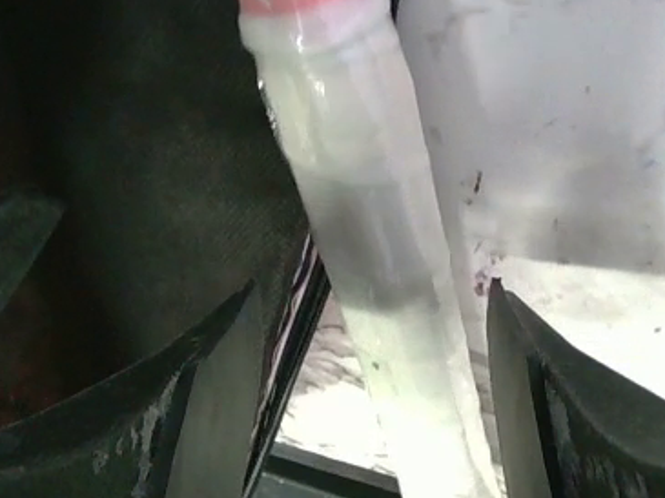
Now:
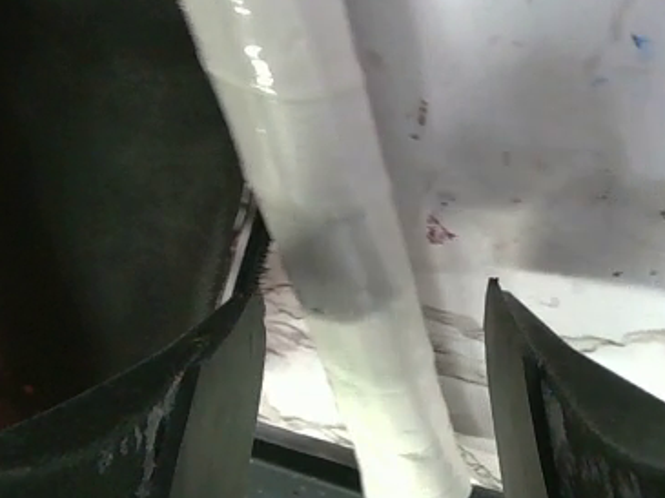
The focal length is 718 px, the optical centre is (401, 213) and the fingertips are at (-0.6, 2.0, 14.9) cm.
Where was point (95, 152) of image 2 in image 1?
[156, 209]
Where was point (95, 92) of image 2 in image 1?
[160, 154]
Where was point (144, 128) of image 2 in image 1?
[205, 189]
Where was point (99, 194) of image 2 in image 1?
[157, 246]
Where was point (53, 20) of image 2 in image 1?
[123, 93]
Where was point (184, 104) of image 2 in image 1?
[246, 170]
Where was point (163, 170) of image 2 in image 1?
[221, 228]
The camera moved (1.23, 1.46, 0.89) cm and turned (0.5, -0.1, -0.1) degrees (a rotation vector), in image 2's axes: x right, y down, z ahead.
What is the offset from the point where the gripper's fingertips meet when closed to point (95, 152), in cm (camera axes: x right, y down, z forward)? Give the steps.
Same point in image 1: (156, 209)
Lens distortion: small
Corrected for the turn = (156, 209) rotated by (-0.5, 0.1, 0.1) degrees = (157, 215)
Parallax in y = 215 - 152 = 63 px
Pixels from centre = 215 - 213 = 2 px
Depth = (focal length * move down - pixels from centre * move ahead) / parallax = (718 * 1.46 - 2 * 0.89) / 63 = (1048.28 - 1.78) / 63 = 1046.5 / 63 = 16.6 cm
Right of the camera = (x - centre x) * depth / focal length = (95 - 401) * 16.6 / 718 = -7.1 cm
Down from the camera = (y - centre y) * depth / focal length = (152 - 213) * 16.6 / 718 = -1.4 cm
Offset = (right, down, depth) - fingertips = (-7.1, -1.4, 16.6) - (-0.6, 2.0, 14.9) = (-6.5, -3.4, 1.7) cm
If I closed now, would that point be between the fingertips? no
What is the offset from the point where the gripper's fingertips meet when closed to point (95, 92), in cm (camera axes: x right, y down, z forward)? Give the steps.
Same point in image 1: (160, 154)
Lens distortion: small
Corrected for the turn = (160, 154) rotated by (-0.5, 0.1, 0.1) degrees = (162, 160)
Parallax in y = 160 - 92 = 68 px
Pixels from centre = 160 - 213 = -53 px
Depth = (focal length * move down - pixels from centre * move ahead) / parallax = (718 * 1.46 - (-53) * 0.89) / 68 = (1048.28 - (-47.17)) / 68 = 1095.45 / 68 = 16.1 cm
Right of the camera = (x - centre x) * depth / focal length = (95 - 401) * 16.1 / 718 = -6.9 cm
Down from the camera = (y - centre y) * depth / focal length = (92 - 213) * 16.1 / 718 = -2.7 cm
Offset = (right, down, depth) - fingertips = (-6.9, -2.7, 16.1) - (-0.6, 2.0, 14.9) = (-6.3, -4.7, 1.2) cm
If I closed now, would that point be between the fingertips? no
